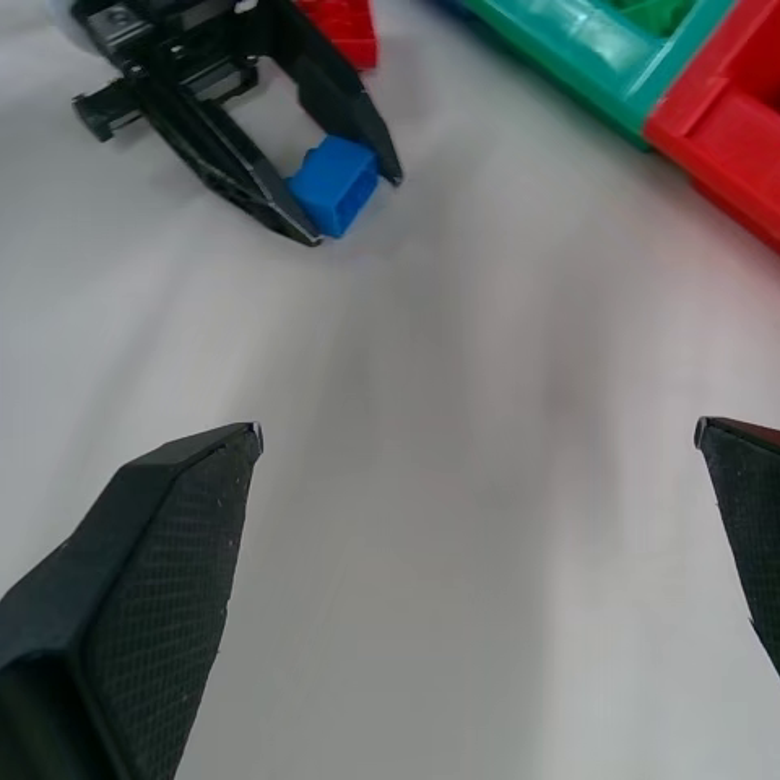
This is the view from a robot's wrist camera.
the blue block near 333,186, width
0.9 inches
